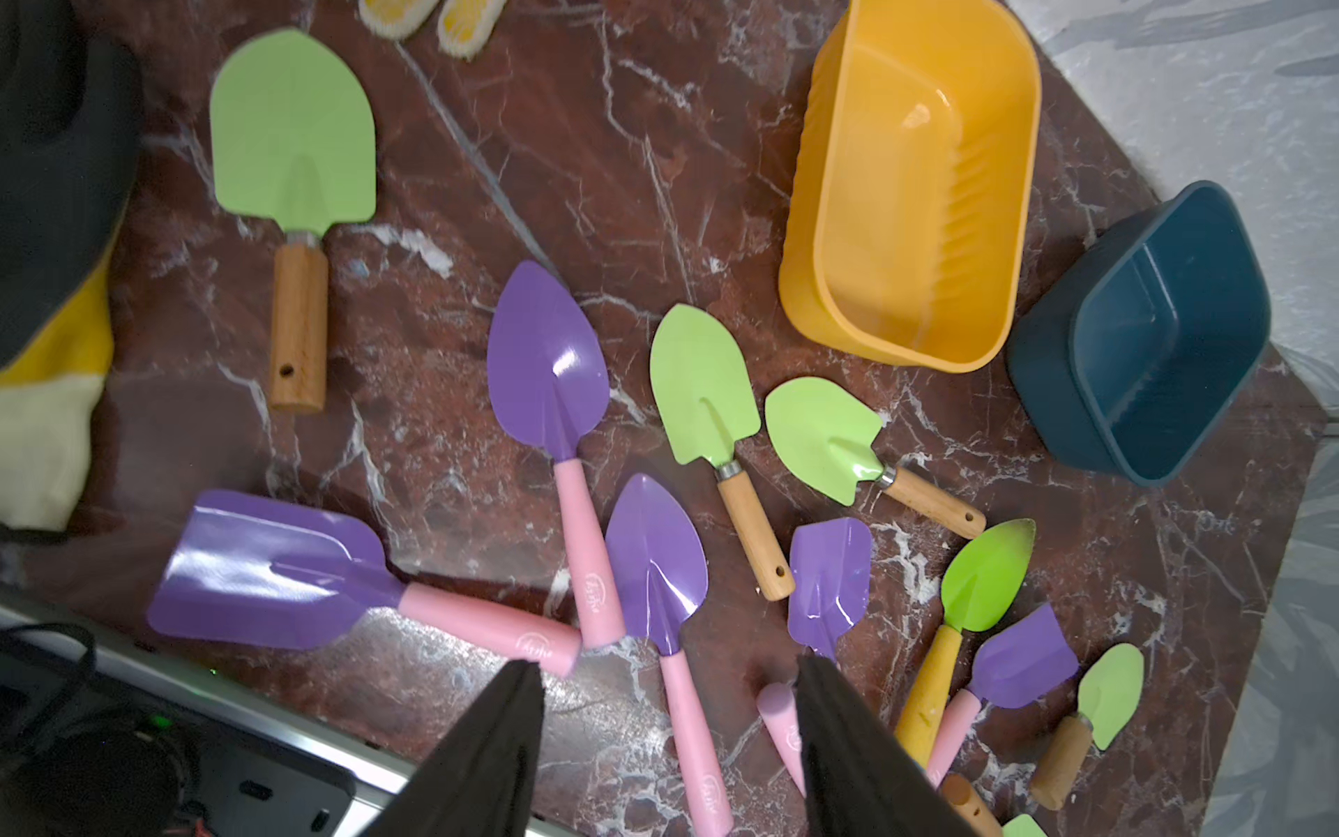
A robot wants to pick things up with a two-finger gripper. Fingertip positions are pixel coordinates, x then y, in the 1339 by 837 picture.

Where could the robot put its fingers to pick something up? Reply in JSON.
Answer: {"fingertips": [[907, 523], [927, 471]]}

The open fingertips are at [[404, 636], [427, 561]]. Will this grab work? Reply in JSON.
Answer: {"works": true}

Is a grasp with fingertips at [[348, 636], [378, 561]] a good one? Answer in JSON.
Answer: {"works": false, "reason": "slips"}

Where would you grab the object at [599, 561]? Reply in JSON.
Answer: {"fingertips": [[485, 569], [516, 656]]}

